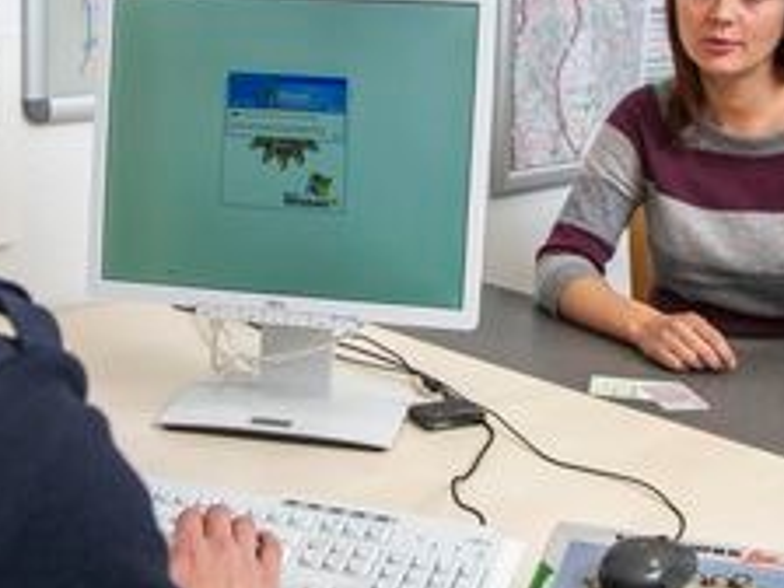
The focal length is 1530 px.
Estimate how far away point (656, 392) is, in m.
1.789
